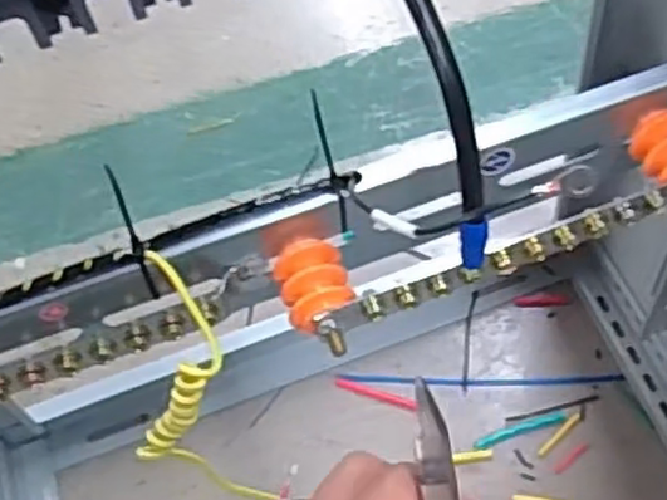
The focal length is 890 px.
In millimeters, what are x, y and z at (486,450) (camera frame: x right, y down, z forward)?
(138, 179, 800)

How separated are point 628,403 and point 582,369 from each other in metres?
0.051

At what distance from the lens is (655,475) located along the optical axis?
77.6 cm

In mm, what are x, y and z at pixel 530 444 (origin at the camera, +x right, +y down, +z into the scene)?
(179, 175, 803)

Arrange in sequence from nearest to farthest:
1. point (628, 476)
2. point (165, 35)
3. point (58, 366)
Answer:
point (58, 366) < point (628, 476) < point (165, 35)

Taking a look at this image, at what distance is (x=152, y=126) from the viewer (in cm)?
104.6

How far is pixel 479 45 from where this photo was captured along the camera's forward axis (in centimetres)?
103.9

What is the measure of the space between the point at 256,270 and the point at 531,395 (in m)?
0.454

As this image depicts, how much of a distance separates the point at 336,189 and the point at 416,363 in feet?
1.528

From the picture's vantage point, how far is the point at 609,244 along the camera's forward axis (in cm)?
84.5

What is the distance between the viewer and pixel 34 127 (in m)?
1.065

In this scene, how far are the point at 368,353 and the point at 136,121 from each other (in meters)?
0.412

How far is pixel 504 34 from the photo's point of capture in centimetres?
105.5

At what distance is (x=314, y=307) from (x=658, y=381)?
50.0cm

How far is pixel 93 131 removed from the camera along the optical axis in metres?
1.039

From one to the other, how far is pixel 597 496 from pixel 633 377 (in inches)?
4.69

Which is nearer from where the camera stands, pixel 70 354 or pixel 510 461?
pixel 70 354

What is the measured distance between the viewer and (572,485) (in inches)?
30.78

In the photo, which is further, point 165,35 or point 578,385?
point 165,35

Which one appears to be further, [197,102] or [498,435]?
[197,102]

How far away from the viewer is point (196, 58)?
1.076 m

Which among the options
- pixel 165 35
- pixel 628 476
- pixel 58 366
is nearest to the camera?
pixel 58 366

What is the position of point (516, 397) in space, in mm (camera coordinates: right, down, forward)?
(170, 137, 824)
